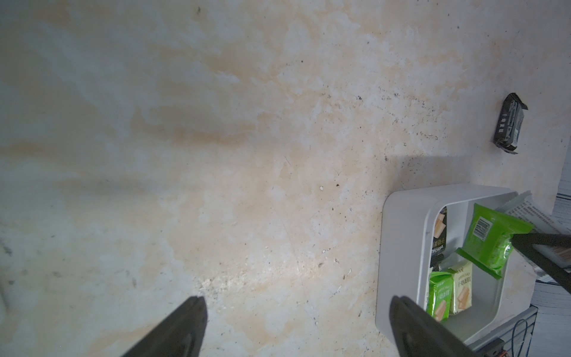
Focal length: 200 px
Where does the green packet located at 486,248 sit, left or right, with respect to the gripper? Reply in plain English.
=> To center on the green packet located at 486,248, the arm must translate right.
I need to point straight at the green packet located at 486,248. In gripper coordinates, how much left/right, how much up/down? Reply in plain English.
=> The alignment correction needed for the green packet located at 486,248 in the tool frame is 229 millimeters to the right and 79 millimeters down.
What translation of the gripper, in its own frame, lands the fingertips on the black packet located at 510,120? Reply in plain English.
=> The TCP reaches the black packet located at 510,120 after a tool-frame translation of 342 millimeters to the right, 30 millimeters up and 252 millimeters forward.
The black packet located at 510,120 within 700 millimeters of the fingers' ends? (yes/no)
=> yes
